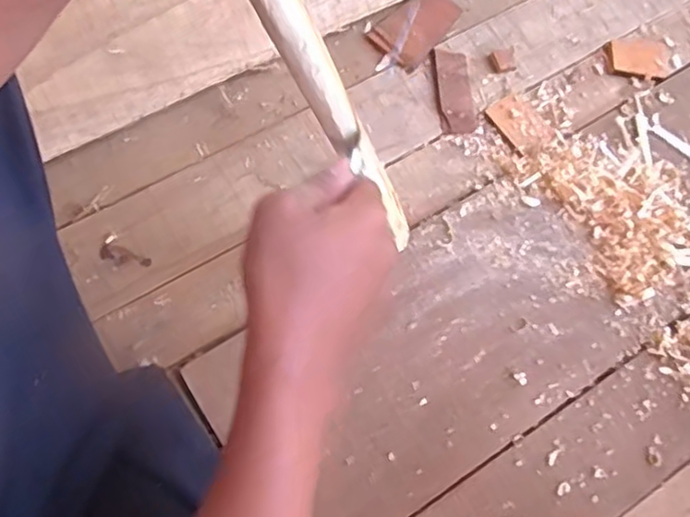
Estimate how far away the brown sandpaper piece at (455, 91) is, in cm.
65.8
